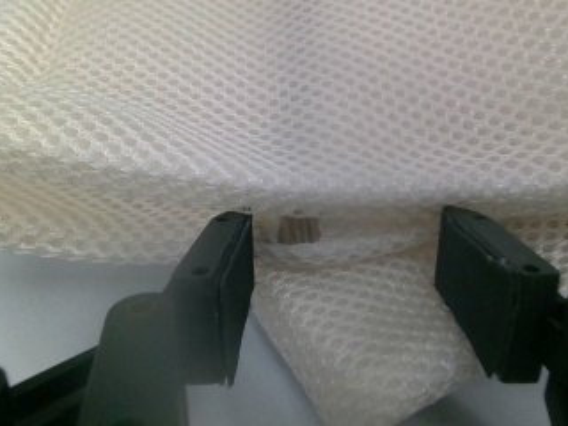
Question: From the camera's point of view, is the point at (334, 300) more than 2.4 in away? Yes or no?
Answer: yes

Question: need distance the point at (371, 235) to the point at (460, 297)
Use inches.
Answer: Estimated: 1.1 in.

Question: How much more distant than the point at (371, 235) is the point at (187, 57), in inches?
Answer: 2.1 in.

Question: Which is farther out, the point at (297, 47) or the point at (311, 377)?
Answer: It would be the point at (297, 47).

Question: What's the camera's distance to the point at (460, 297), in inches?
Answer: Approximately 3.2 in.

